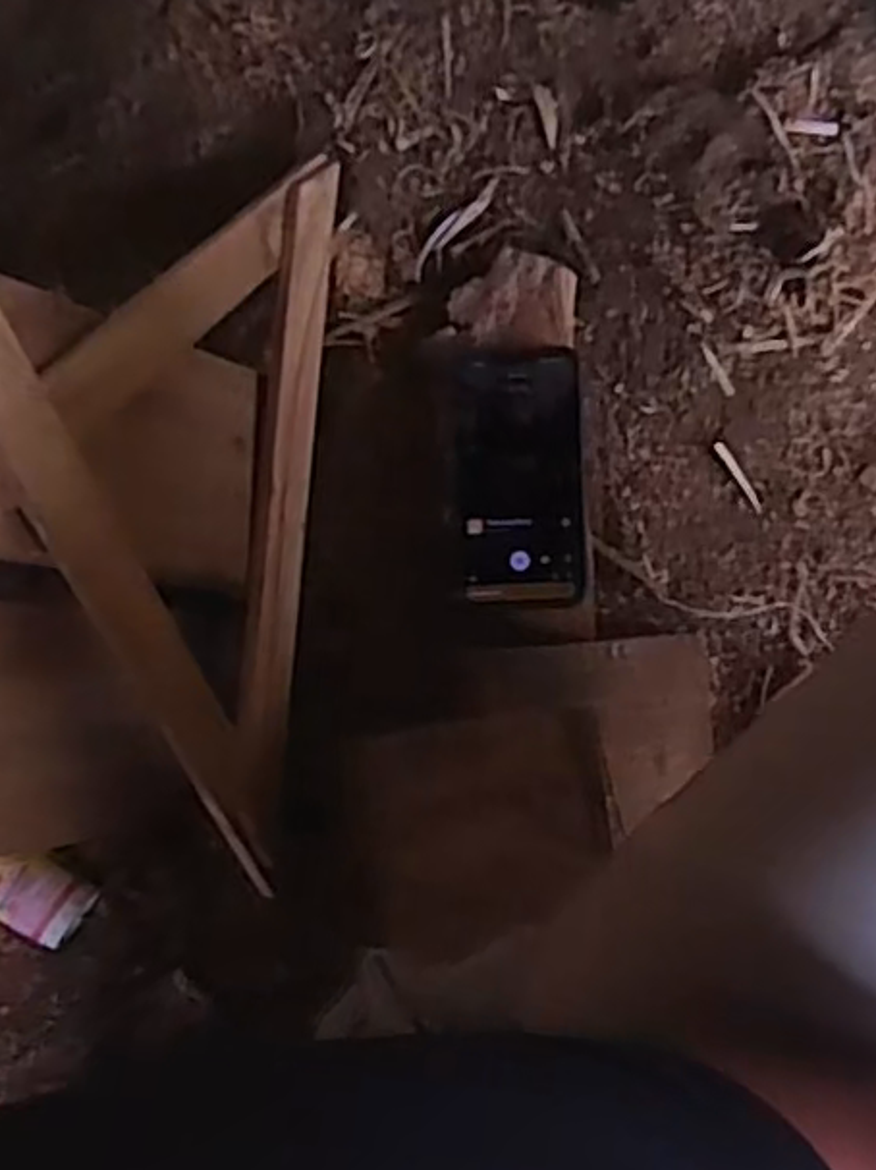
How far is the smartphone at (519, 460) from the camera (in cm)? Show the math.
Edges: (513, 348), (523, 604)
Real span parallel to the image plane: about 14.4 cm
Span in pixels = sqrt((523 - 513)^2 + (604 - 348)^2) = 256 px
Focal length: about 1130 px
Depth = focal length * real span / span in pixels = 1130 * 14.4 / 256 = 63.6 cm
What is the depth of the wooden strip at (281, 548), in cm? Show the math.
Edges: (316, 165), (251, 836)
Real span parallel to the image plane: about 38.3 cm
Span in pixels = sqrt((316 - 251)^2 + (836 - 165)^2) = 674 px
Depth = focal length * real span / span in pixels = 1130 * 38.3 / 674 = 64.2 cm
